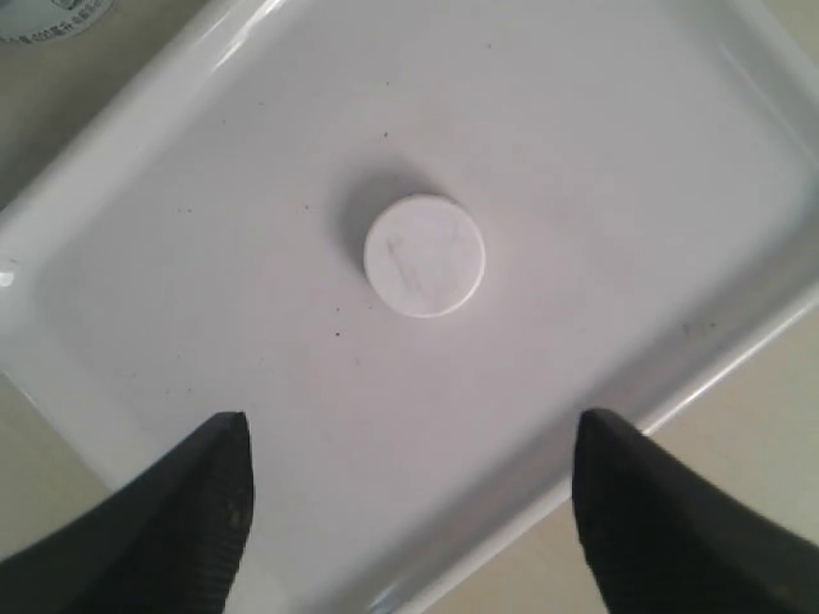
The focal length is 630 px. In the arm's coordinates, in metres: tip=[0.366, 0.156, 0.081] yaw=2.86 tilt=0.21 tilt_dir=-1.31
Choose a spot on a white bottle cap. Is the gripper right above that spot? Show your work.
White bottle cap: pixel (426, 255)
Going straight down, the gripper lands at: (437, 329)
Offset right in the picture: about -0.004 m
Offset up in the picture: about 0.026 m
Picture right, in the arm's axes = (cos(yaw), sin(yaw)) = (cos(2.86), sin(2.86)) = (-0.961, 0.278)
Picture up, in the arm's axes = (-sin(yaw), cos(yaw)) = (-0.278, -0.961)
Move = offset right * picture right + offset up * picture up = -0.004 * (-0.961, 0.278) + 0.026 * (-0.278, -0.961) = (-0.003, -0.026) m
New position = tip + move = (0.366, 0.156) + (-0.003, -0.026) = (0.363, 0.130) m
Length of the move = sqrt((-0.003)^2 + (-0.026)^2) = 0.026 m
Lined up (within 0.02 m)? 0.026 >= 0.02, so no
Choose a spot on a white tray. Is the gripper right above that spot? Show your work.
White tray: pixel (616, 154)
Going straight down, the gripper lands at: (437, 329)
Offset right in the picture: about 0.056 m
Offset up in the picture: about 0.060 m
Picture right, in the arm's axes = (cos(yaw), sin(yaw)) = (cos(2.86), sin(2.86)) = (-0.961, 0.278)
Picture up, in the arm's axes = (-sin(yaw), cos(yaw)) = (-0.278, -0.961)
Move = offset right * picture right + offset up * picture up = 0.056 * (-0.961, 0.278) + 0.060 * (-0.278, -0.961) = (-0.070, -0.042) m
New position = tip + move = (0.366, 0.156) + (-0.070, -0.042) = (0.296, 0.114) m
Length of the move = sqrt((-0.070)^2 + (-0.042)^2) = 0.082 m
Lined up (within 0.02 m)? 0.082 >= 0.02, so no
